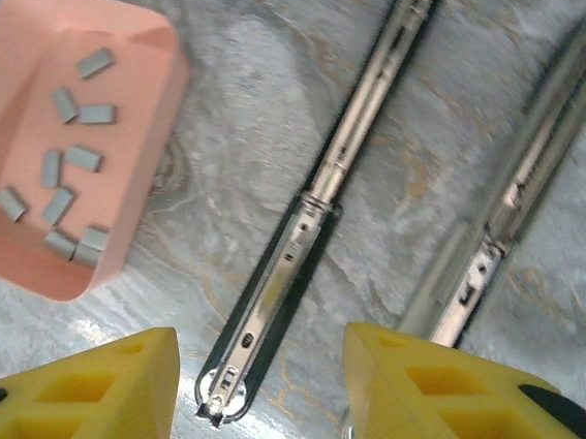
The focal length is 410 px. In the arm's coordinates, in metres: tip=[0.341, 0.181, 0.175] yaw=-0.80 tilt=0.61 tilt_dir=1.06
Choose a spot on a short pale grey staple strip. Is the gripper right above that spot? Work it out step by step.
Short pale grey staple strip: at (102, 59)
Where the gripper would land: (308, 285)
Gap right in the image ~ -0.139 m
Gap up in the image ~ 0.156 m
Image right, in the arm's axes = (cos(yaw), sin(yaw)) = (cos(-0.80), sin(-0.80)) = (0.697, -0.717)
Image up, in the arm's axes = (-sin(yaw), cos(yaw)) = (0.717, 0.697)
Move = gap right * image right + gap up * image up = -0.139 * (0.697, -0.717) + 0.156 * (0.717, 0.697) = (0.015, 0.208) m
New position = tip + move = (0.341, 0.181) + (0.015, 0.208) = (0.356, 0.389) m
Length of the move = sqrt(0.015**2 + 0.208**2) = 0.209 m
Lined up (within 0.02 m)? 0.209 >= 0.02, so no
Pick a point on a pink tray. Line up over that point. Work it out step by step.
Pink tray: at (47, 26)
Where the gripper would land: (308, 285)
Gap right in the image ~ -0.182 m
Gap up in the image ~ 0.185 m
Image right, in the arm's axes = (cos(yaw), sin(yaw)) = (cos(-0.80), sin(-0.80)) = (0.697, -0.717)
Image up, in the arm's axes = (-sin(yaw), cos(yaw)) = (0.717, 0.697)
Move = gap right * image right + gap up * image up = -0.182 * (0.697, -0.717) + 0.185 * (0.717, 0.697) = (0.006, 0.259) m
New position = tip + move = (0.341, 0.181) + (0.006, 0.259) = (0.347, 0.440) m
Length of the move = sqrt(0.006**2 + 0.259**2) = 0.259 m
Lined up to begin with (within 0.02 m)? 0.259 >= 0.02, so no
